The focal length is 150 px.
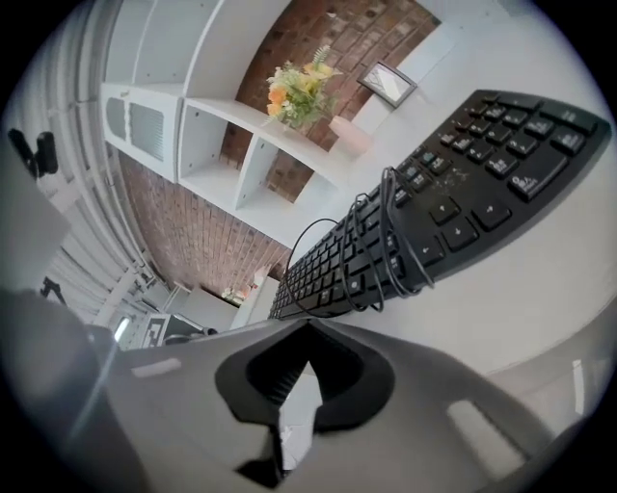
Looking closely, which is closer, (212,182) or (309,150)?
(309,150)

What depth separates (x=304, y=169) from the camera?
0.596 metres

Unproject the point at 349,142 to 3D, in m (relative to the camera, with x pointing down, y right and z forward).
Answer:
(-0.283, 0.105, 0.342)

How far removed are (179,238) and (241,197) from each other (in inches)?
51.33

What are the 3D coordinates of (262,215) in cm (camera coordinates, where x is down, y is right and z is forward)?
(-11.3, -17.0, 49.9)

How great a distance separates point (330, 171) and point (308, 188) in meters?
0.265

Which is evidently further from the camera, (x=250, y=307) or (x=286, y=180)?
(x=250, y=307)

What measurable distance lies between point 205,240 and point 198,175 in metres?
0.851

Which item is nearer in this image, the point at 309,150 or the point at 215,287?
the point at 309,150

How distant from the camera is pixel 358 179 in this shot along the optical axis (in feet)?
0.987

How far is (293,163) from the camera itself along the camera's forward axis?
0.581 m

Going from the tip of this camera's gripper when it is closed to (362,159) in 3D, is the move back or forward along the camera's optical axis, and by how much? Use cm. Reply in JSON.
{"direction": "forward", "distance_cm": 23.2}

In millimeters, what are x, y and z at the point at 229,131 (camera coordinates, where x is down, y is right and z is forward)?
(-515, -359, 502)

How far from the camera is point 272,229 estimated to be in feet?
1.603

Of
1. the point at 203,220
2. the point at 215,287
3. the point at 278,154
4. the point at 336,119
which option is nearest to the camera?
the point at 336,119

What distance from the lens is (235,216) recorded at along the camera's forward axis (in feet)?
1.507

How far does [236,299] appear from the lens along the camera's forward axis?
163.1 cm

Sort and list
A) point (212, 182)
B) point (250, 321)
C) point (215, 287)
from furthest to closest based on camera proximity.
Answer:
point (215, 287)
point (250, 321)
point (212, 182)

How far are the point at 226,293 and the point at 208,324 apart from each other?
1.960ft

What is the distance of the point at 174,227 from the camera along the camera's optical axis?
1.068 meters

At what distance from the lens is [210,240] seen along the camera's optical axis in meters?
1.079

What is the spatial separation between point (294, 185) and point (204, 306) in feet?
6.878

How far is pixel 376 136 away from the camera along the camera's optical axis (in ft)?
1.096

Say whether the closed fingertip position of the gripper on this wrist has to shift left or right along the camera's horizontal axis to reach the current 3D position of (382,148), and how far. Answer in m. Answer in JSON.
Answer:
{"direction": "right", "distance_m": 0.161}

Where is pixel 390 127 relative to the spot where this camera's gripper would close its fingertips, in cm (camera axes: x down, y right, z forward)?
(-34.8, 20.5, 16.8)

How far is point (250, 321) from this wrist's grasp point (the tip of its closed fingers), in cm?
83.4

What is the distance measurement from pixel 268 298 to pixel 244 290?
876 millimetres
